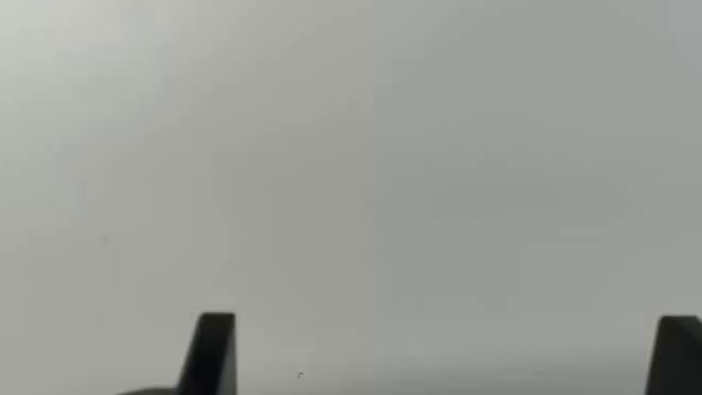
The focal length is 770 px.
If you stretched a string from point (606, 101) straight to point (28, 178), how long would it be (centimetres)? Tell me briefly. About 33.0 cm.
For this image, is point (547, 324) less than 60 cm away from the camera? Yes.
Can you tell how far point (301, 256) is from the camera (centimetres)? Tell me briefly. Around 44.4 cm.
